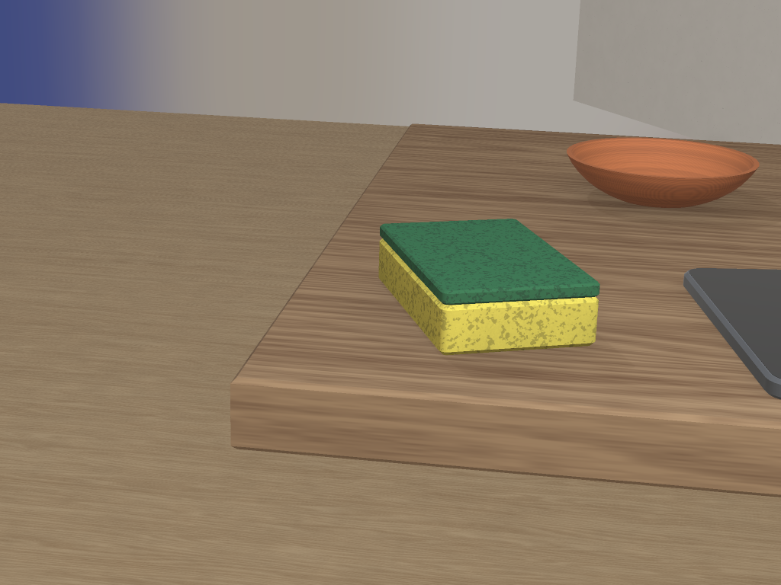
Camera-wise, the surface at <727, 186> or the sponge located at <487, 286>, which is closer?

I'd say the sponge located at <487, 286>.

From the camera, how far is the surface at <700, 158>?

Somewhere near 33.3 inches.

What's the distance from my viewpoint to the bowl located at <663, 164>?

It's about 33.5 inches away.

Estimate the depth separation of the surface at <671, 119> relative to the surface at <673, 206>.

Depth difference is 179.5 inches.

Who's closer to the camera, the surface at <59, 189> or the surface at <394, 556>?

That's the surface at <394, 556>.

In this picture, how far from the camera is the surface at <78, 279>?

The depth is 130.9 inches.

